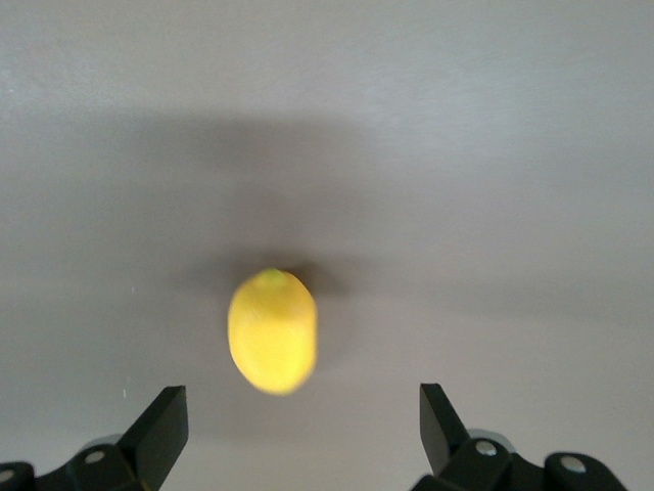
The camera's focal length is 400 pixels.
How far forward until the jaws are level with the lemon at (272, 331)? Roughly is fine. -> 9 centimeters.
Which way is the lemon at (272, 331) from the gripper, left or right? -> Left.
